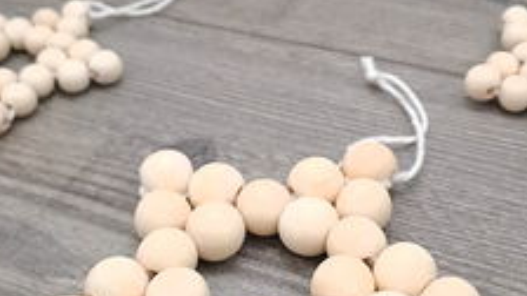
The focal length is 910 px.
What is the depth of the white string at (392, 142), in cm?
25.1
